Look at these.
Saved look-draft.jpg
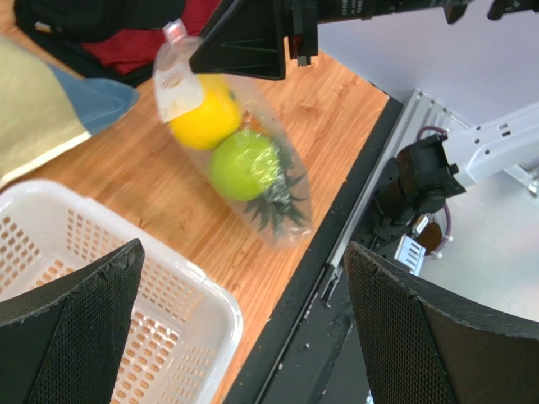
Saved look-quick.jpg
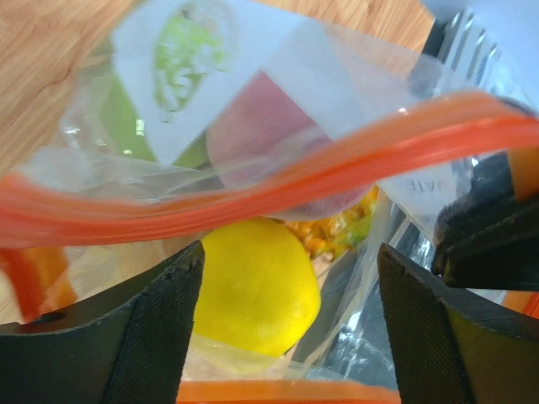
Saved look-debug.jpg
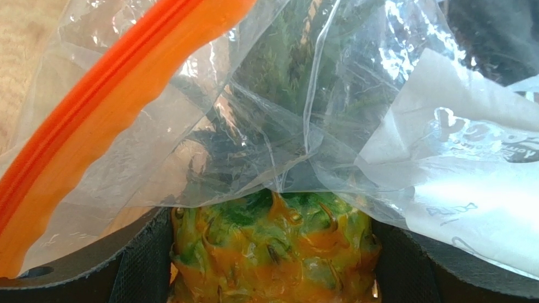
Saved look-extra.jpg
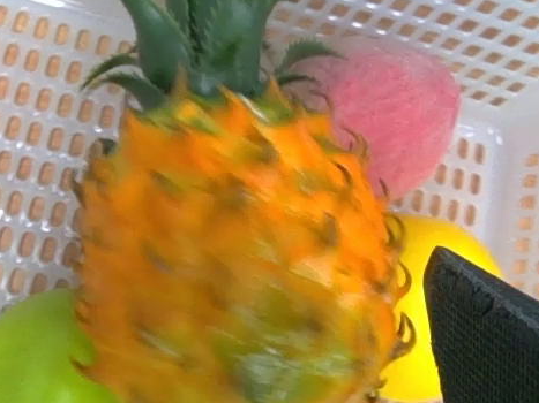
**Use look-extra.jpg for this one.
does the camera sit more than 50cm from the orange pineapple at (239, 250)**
No.

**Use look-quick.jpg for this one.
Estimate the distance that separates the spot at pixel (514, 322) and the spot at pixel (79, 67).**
Straight line: 27.5cm.

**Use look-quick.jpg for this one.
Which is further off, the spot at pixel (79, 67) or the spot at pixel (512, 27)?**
Looks like the spot at pixel (512, 27).

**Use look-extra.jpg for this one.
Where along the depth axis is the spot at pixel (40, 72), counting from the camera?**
Approximately 32.5cm.

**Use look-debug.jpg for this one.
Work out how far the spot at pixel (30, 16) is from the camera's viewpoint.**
Approximately 16.8cm.

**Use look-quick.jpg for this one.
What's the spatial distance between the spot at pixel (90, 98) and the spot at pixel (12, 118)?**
Approximately 4.5cm.

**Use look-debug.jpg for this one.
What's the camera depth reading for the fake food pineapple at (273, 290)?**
Its depth is about 9.9cm.

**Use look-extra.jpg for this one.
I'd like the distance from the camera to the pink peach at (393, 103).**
The camera is 30.2cm from the pink peach at (393, 103).

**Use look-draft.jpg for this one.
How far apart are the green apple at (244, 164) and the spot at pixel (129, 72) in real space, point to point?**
~28.6cm

